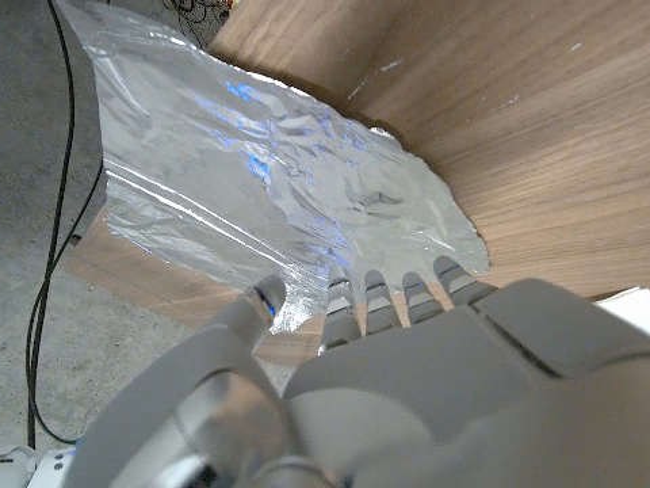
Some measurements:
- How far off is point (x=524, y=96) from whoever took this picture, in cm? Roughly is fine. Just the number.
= 14
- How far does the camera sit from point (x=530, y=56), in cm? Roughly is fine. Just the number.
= 12
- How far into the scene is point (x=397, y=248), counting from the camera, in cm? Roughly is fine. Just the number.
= 27
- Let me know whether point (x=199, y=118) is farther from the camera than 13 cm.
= yes
